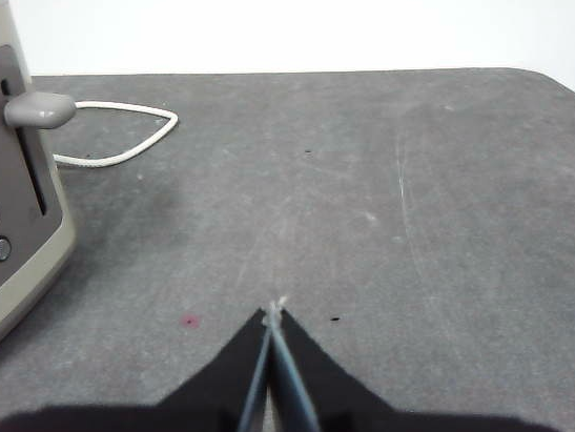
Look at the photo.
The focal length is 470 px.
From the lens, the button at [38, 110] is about 24 cm away.
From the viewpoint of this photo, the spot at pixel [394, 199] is 41 cm away.
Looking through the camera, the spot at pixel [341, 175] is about 45 cm away.
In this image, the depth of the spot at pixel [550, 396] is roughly 25 cm.
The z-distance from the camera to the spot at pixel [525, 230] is 37 cm.
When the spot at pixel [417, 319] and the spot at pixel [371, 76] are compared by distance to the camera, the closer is the spot at pixel [417, 319].
